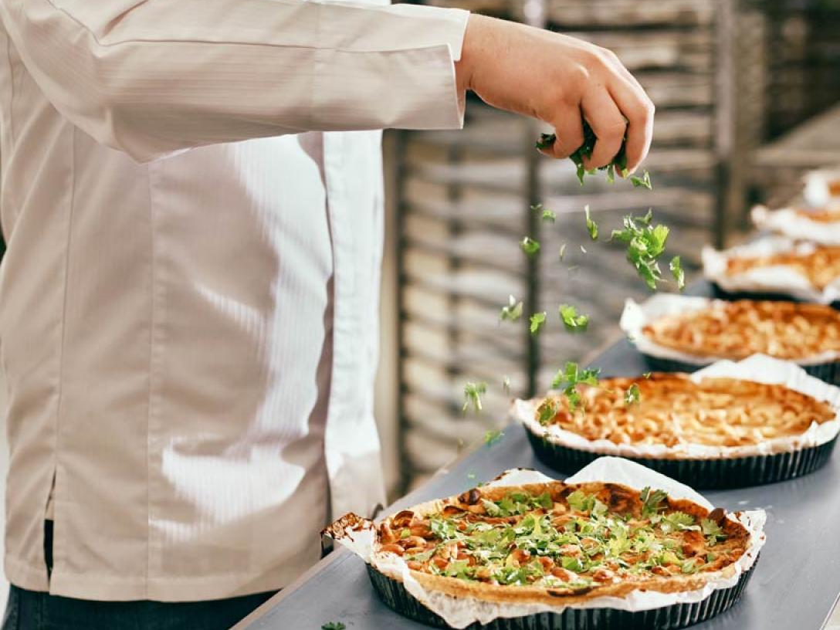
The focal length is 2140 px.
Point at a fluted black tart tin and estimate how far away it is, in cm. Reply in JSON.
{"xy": [699, 465], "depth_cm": 174.3}
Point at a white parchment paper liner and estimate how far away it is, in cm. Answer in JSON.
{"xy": [514, 610], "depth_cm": 142.9}
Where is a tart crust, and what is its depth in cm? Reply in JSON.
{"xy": [558, 508], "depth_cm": 163.0}
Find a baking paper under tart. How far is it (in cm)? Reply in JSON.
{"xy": [707, 455], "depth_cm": 173.7}
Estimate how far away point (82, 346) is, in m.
1.684
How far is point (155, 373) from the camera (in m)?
1.682
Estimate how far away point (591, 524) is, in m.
1.582
